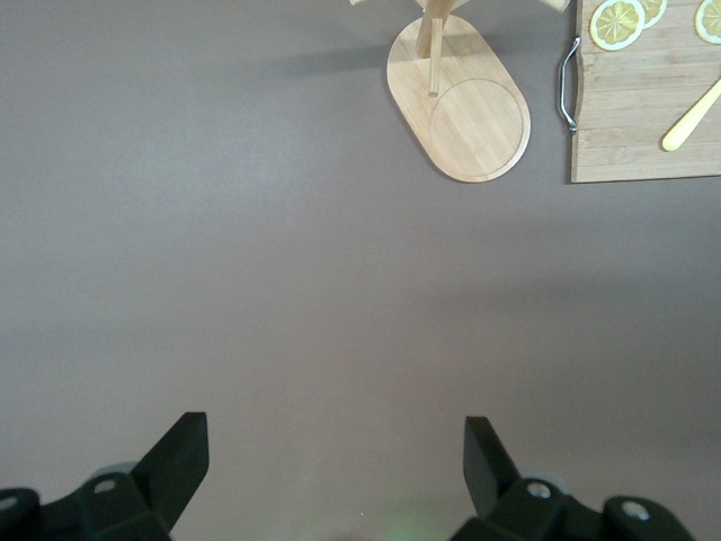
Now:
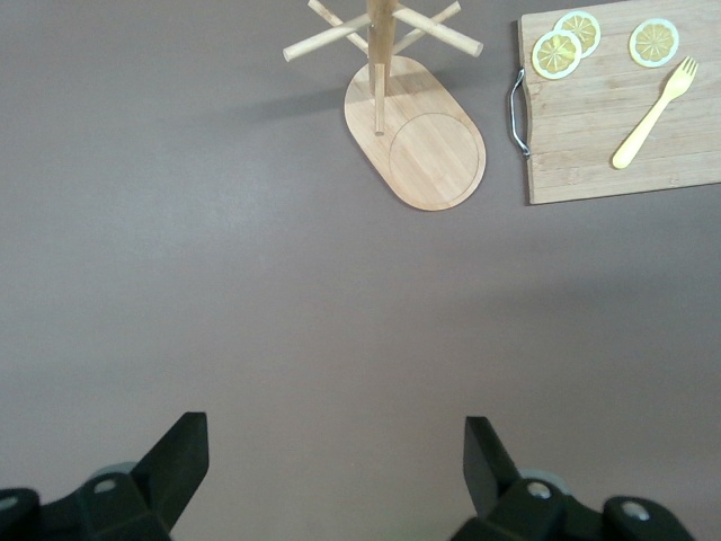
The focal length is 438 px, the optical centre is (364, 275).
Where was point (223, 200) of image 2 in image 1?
[253, 156]
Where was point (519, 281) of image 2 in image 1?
[552, 261]
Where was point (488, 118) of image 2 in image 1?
[536, 89]
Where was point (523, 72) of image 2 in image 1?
[578, 41]
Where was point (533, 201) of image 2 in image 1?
[574, 179]
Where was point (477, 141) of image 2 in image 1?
[522, 112]
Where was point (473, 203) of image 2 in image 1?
[512, 177]
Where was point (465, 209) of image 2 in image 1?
[504, 183]
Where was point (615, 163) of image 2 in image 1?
[665, 145]
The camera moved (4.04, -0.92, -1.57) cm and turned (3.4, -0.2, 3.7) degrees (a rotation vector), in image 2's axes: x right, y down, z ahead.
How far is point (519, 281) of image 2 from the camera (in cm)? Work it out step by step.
Same point in image 1: (552, 261)
Lens distortion: small
Corrected for the turn = (552, 261) rotated by (-3.4, 0.2, -3.7) degrees = (553, 275)
Shift in x = 553 - 519 = 34 px
Pixels from centre = 553 - 364 = 189 px
Depth = (focal length · move right - pixels from centre · move ahead) / shift = (438 · 4.04 - 189 · (-1.57)) / 34 = (1769.52 - (-296.73)) / 34 = 2066.25 / 34 = 60.8 cm
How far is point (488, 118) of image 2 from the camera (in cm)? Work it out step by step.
Same point in image 1: (536, 89)
Lens distortion: small
Corrected for the turn = (536, 89) rotated by (-3.4, 0.2, -3.7) degrees = (522, 108)
Shift in x = 522 - 488 = 34 px
Pixels from centre = 522 - 364 = 158 px
Depth = (focal length · move right - pixels from centre · move ahead) / shift = (438 · 4.04 - 158 · (-1.57)) / 34 = (1769.52 - (-248.06)) / 34 = 2017.58 / 34 = 59.3 cm
